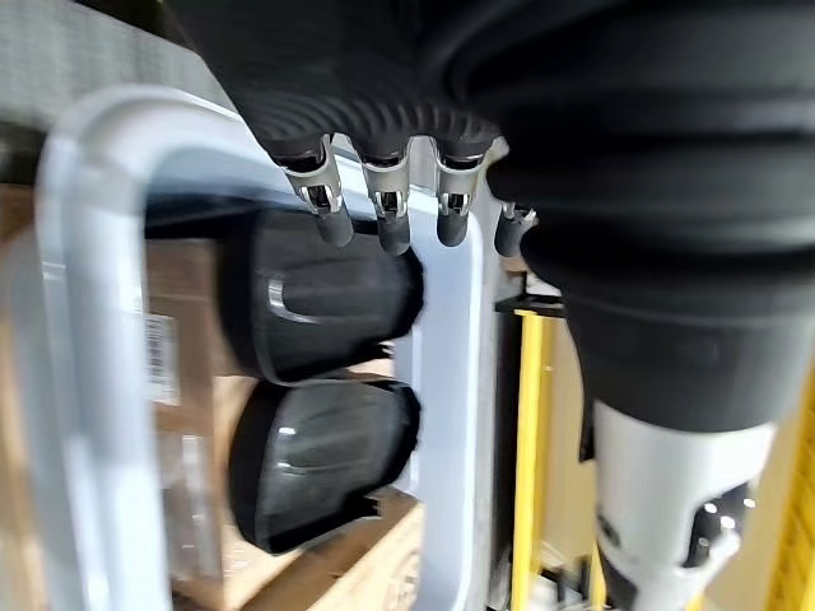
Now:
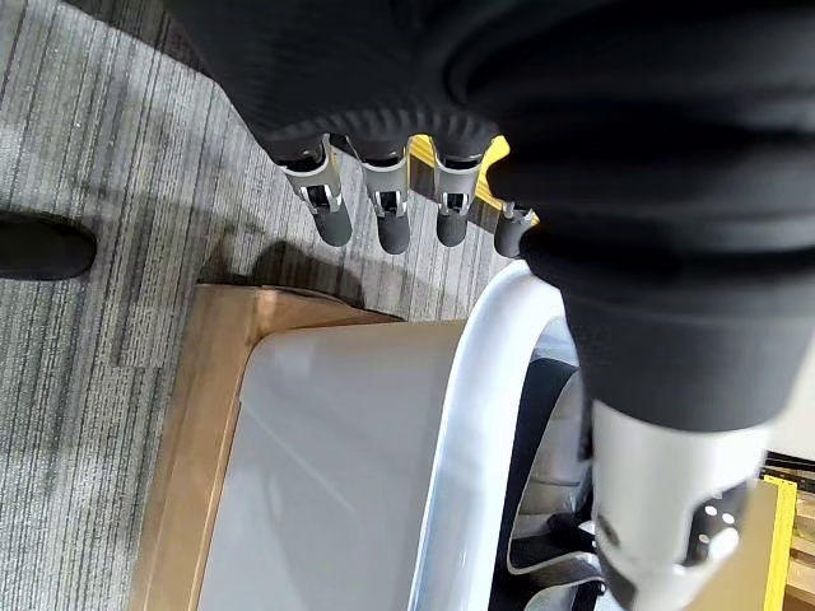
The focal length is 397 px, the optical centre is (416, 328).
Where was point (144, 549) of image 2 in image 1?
out of view
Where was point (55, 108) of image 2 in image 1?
out of view
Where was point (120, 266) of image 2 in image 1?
out of view
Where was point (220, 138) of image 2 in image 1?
out of view
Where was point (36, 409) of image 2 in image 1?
out of view
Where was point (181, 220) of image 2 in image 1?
out of view
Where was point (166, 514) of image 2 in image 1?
out of view
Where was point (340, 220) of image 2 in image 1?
on the gripper
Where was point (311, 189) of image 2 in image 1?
on the gripper
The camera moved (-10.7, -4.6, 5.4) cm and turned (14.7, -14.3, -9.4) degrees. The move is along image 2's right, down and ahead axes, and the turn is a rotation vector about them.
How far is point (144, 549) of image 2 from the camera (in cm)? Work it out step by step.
Match in image 1: out of view, so can't triangulate
Depth by eye ≈ 51.3 cm
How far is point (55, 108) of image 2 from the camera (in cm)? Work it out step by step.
Match in image 1: out of view, so can't triangulate
Depth by eye ≈ 46.0 cm
